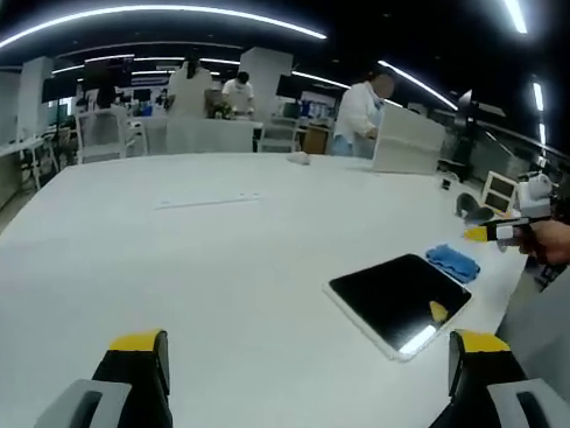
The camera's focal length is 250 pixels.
Which lies at a shorter distance from the camera: the point at column 261, row 393 or the point at column 440, row 174? Format: JSON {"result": "point at column 261, row 393"}
From where this photo was taken, how far away is the point at column 262, row 40? In millimeters, please. Format: JSON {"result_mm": 4218}
Depth reading at the cloth near column 451, row 262? In millimeters, please. Format: JSON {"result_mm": 424}
Say how much deeper the point at column 361, row 125 sits than the point at column 344, row 209. In millimeters, please. Format: JSON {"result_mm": 896}
What's the distance from my viewpoint to the point at column 361, row 262? In millimeters, please. Format: JSON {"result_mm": 418}
What's the camera depth reading for the point at column 442, row 230? In millimeters, please. Format: JSON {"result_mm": 609}
Between the cloth near column 451, row 262 and the point at column 361, row 125, how far is it? In millimeters, please. Format: JSON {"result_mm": 1335}
how far between the point at column 261, row 393 and the point at column 361, row 262
In millimeters, please. Format: JSON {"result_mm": 293}
